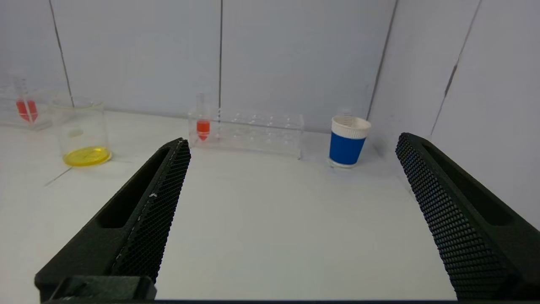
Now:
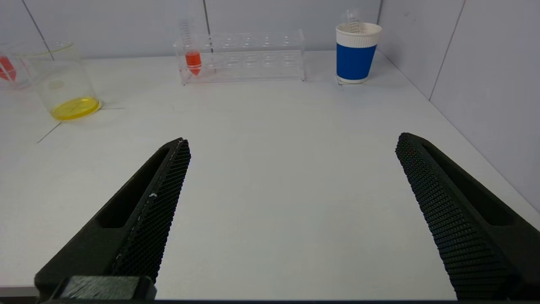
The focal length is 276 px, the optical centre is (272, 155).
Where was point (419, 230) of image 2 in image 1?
out of view
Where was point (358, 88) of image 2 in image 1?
[347, 172]
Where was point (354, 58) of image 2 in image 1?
[346, 146]
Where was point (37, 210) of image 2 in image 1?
[33, 251]
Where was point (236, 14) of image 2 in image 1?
[246, 94]
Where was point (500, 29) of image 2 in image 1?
[464, 144]
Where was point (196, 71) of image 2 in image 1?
[204, 137]
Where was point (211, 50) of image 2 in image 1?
[218, 121]
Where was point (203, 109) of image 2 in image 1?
[206, 173]
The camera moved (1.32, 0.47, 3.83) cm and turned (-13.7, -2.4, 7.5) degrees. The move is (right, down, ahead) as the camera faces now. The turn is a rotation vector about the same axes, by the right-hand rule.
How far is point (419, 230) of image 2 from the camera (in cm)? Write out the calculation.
In image 1: out of view, so can't triangulate
Depth by eye ≈ 25.4 cm
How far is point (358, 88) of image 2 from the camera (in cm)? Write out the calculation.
In image 1: (347, 172)
Lens distortion: small
Corrected for the turn = (347, 172) rotated by (13.7, 2.4, -7.5) degrees = (358, 94)
Parallax in y = 94 − 88 = 6 px, too small to triangulate
Depth by eye ≈ 49.1 cm
